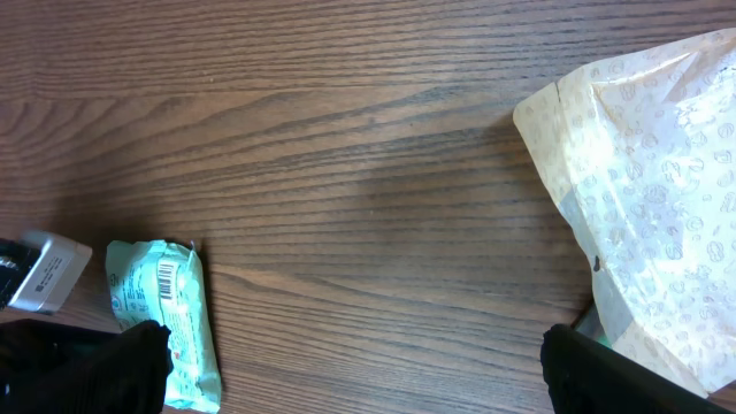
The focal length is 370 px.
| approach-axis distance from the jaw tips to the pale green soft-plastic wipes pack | 5 inches. |
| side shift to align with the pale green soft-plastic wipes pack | 6 inches left. |
